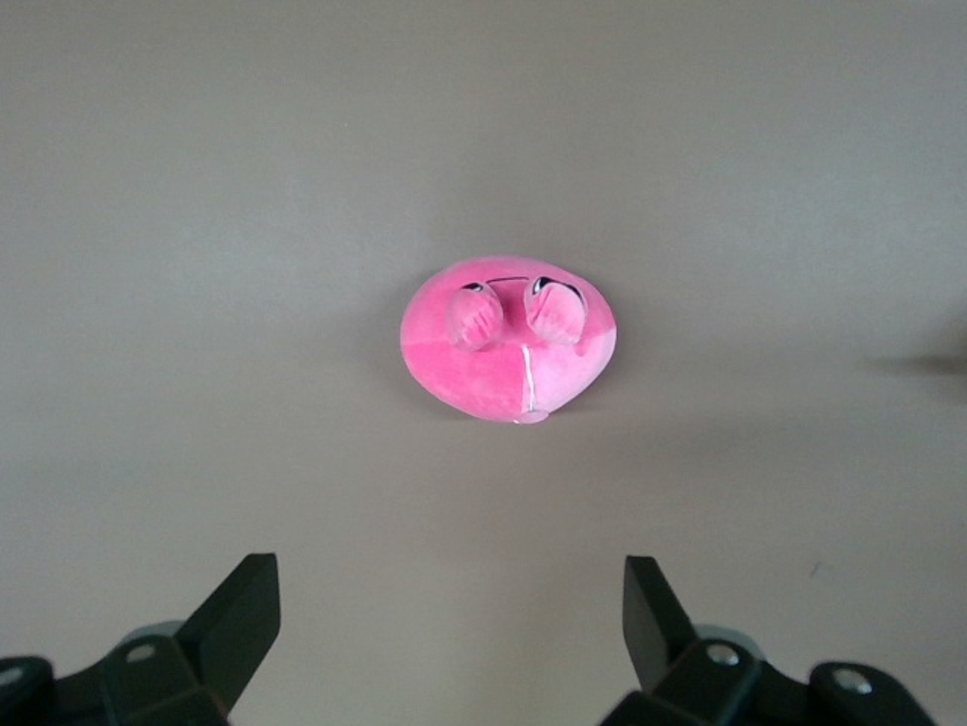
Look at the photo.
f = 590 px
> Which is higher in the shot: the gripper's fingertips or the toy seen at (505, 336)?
The toy seen at (505, 336)
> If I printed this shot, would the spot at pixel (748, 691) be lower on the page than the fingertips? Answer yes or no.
Yes
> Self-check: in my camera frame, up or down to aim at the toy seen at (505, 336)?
Up
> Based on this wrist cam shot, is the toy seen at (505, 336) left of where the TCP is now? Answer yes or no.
No
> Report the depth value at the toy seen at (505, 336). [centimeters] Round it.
46 cm
